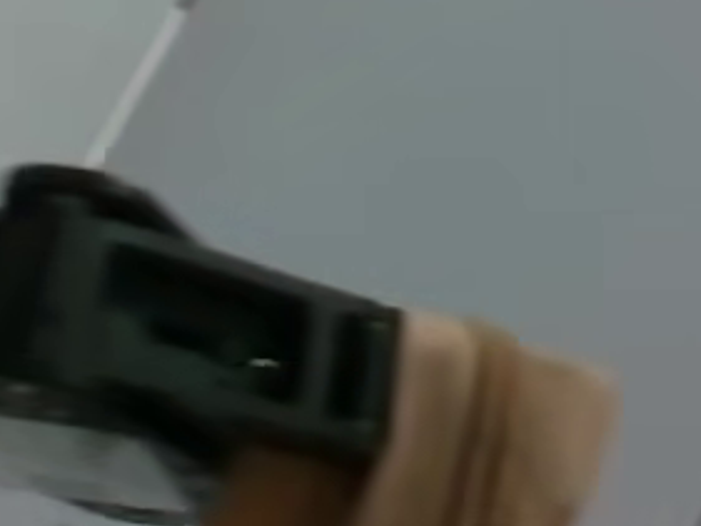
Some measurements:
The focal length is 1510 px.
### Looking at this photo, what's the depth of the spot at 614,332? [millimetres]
575

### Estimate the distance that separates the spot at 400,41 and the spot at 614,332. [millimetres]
192

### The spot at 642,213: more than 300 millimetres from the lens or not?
Yes

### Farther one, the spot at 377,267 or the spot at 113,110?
spot at 113,110

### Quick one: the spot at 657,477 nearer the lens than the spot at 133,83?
Yes

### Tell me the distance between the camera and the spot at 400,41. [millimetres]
695

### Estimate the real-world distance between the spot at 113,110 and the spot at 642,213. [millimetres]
342

